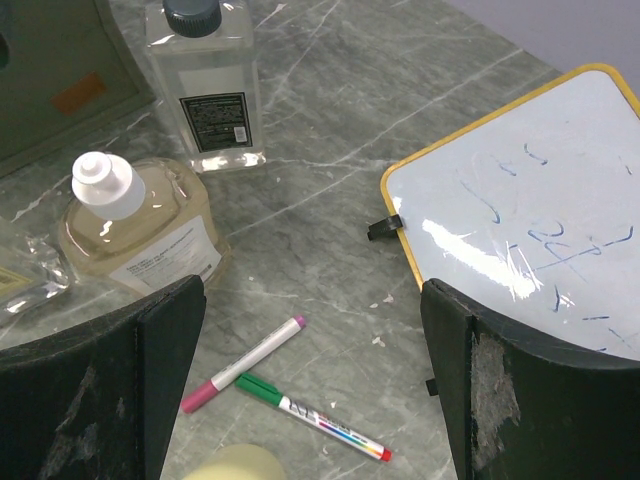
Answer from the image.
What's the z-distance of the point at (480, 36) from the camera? Close to 51.2 cm.
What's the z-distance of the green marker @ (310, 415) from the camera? Close to 32.3 cm.
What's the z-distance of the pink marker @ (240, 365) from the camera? Close to 33.3 cm.
